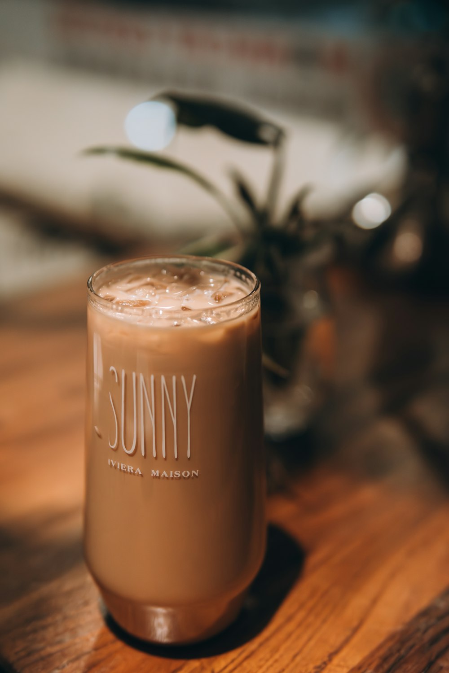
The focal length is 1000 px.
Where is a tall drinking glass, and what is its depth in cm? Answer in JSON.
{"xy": [173, 445], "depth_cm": 40.1}
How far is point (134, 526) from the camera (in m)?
0.415
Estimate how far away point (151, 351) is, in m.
0.394
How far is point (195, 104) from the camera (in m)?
0.519
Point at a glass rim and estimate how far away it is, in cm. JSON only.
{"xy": [173, 312], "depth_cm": 40.0}
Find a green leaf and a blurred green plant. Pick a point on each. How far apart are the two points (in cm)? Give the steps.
Green leaf: at (170, 167), depth ~ 51.0 cm
Blurred green plant: at (262, 218), depth ~ 54.7 cm
Offset across the image ~ 5.3 cm
Depth offset = 54.7 - 51.0 = 3.7 cm
Total distance = sqrt(offset across the image**2 + depth offset**2) = sqrt(5.3**2 + 3.7**2) = 6.5 cm
